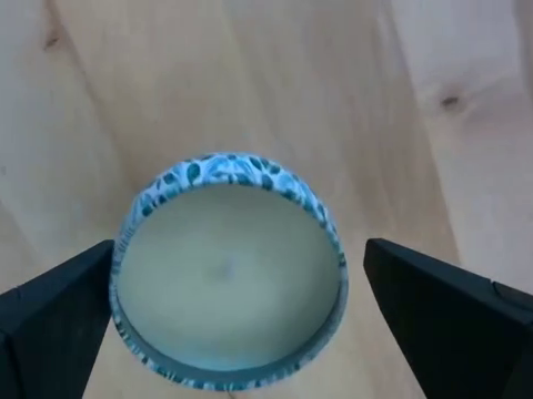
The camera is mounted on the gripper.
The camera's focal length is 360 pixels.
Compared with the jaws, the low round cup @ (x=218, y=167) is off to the left.
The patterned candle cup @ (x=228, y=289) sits 1.2 cm from the gripper's fingertips.
